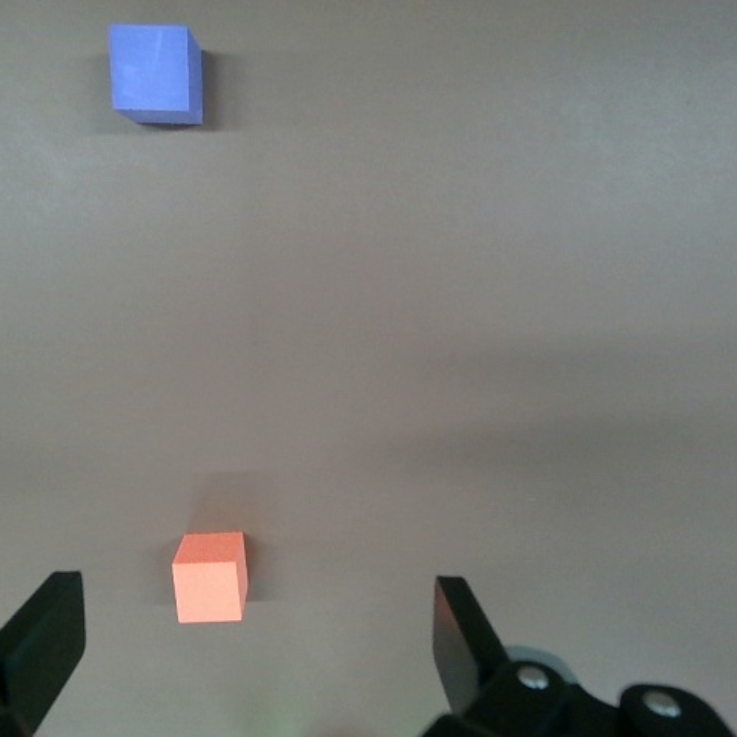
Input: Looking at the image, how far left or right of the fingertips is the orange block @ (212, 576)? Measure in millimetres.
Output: left 70
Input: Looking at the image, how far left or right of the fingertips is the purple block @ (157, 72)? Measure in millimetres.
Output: left 98
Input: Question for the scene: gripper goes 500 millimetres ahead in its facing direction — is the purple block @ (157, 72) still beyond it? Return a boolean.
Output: False
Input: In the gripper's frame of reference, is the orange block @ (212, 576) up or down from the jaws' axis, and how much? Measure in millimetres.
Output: down 176
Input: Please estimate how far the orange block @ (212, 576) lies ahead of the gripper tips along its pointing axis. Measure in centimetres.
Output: 37.1
